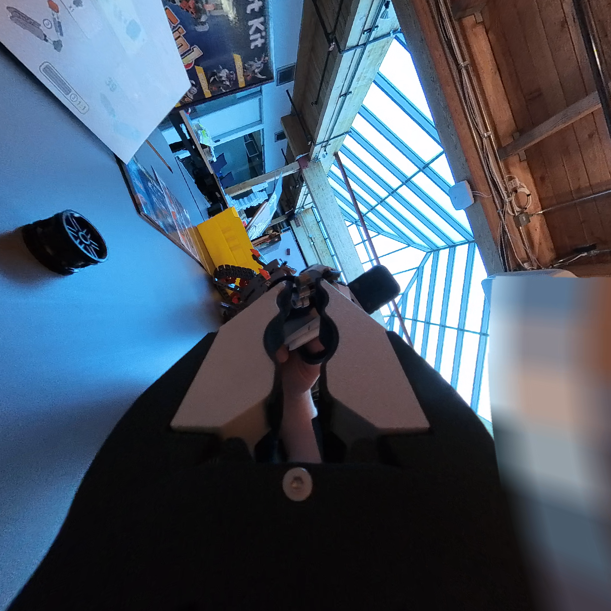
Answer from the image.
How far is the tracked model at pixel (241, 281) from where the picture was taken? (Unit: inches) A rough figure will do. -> 22 inches
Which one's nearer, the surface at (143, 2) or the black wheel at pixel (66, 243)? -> the black wheel at pixel (66, 243)
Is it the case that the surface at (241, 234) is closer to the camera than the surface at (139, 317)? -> no
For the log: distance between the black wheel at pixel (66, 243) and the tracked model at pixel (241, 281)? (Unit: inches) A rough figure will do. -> 17 inches
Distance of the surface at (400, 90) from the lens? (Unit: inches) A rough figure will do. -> 179 inches
